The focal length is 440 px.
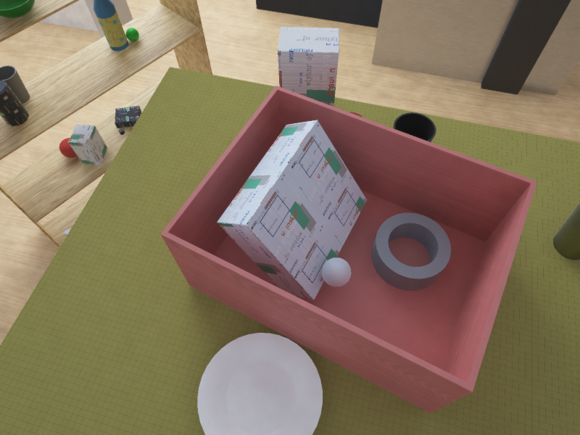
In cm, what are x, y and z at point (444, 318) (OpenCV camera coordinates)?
(23.4, 15.3, 66.5)

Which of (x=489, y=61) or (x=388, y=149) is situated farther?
(x=489, y=61)

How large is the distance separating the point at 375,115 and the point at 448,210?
271 millimetres

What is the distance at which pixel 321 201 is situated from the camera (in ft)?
2.134

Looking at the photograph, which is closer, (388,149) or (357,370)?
(357,370)

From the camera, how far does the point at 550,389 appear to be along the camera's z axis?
61.3 cm

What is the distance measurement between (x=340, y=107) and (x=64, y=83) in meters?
0.978

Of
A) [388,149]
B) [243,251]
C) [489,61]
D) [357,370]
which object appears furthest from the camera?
[489,61]

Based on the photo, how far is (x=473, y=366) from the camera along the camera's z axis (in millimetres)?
468

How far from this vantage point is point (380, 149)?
2.229ft

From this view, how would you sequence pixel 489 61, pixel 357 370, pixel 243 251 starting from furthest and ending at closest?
pixel 489 61 → pixel 243 251 → pixel 357 370

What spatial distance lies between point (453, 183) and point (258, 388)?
1.351 feet

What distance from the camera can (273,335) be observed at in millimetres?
643

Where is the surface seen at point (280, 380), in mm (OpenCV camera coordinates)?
(-13, 230, 622)

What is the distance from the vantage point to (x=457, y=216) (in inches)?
28.14

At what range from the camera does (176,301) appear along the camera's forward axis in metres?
0.689

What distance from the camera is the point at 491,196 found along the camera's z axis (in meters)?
0.641

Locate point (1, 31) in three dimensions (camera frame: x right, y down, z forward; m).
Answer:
(-0.708, -0.456, 1.079)

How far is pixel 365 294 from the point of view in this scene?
686 mm

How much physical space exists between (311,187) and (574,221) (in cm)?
40.0

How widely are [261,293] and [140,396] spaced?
9.64 inches

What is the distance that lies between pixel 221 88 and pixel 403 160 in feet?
1.473
